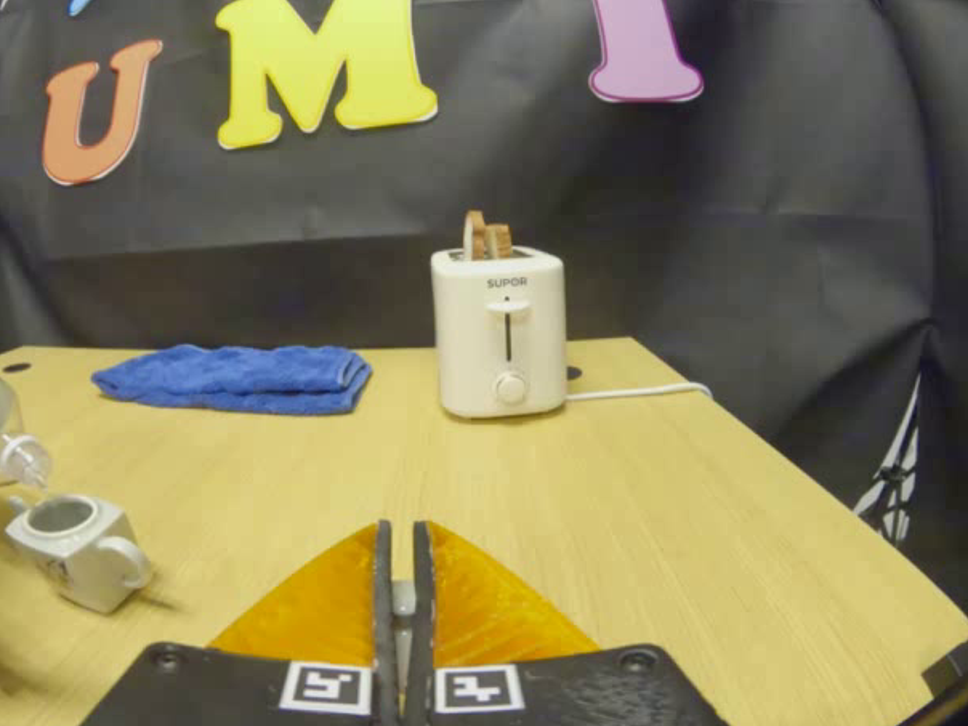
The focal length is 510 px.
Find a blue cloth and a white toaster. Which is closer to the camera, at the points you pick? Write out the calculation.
Blue cloth: at (289, 382), depth ≈ 55.6 cm
White toaster: at (496, 294), depth ≈ 45.2 cm
Comparison: 45.2 < 55.6
Answer: white toaster
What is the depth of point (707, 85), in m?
0.534
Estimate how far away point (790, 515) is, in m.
0.234
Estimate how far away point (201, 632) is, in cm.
19.5
